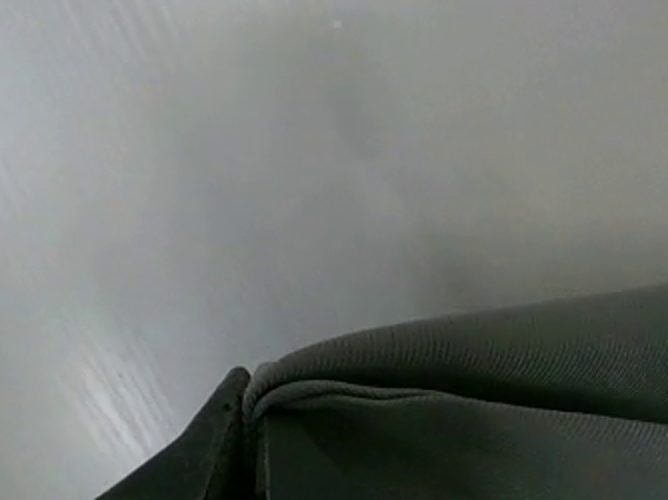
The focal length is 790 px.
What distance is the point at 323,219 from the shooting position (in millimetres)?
232

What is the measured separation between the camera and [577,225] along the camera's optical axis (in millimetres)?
238

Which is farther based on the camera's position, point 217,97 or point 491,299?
point 491,299

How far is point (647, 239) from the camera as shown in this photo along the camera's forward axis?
241 mm

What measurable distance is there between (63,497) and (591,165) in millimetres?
196

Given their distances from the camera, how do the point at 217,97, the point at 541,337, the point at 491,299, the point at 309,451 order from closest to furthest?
1. the point at 309,451
2. the point at 541,337
3. the point at 217,97
4. the point at 491,299

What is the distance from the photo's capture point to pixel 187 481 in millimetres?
89

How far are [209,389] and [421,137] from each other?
10.1cm

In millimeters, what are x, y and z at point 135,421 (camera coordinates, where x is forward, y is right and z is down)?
(245, -64, 55)

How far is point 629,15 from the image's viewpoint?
0.223 meters

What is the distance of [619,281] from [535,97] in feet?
0.207

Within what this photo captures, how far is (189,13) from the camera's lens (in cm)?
21.4

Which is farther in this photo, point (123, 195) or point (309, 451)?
point (123, 195)

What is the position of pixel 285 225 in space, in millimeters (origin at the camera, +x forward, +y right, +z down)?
(232, -15, -7)

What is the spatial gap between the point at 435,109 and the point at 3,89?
0.121 metres

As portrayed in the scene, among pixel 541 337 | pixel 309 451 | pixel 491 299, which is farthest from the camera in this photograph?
pixel 491 299

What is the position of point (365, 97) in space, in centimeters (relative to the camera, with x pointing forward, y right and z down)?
(22.3, 0.8, -4.3)

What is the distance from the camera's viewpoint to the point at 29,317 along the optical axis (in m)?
0.233

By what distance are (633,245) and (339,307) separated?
3.55 inches

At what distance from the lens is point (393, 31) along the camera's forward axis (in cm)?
21.9

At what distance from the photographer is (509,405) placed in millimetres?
193

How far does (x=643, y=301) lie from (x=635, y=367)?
0.023 m

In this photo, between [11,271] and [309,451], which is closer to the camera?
[309,451]
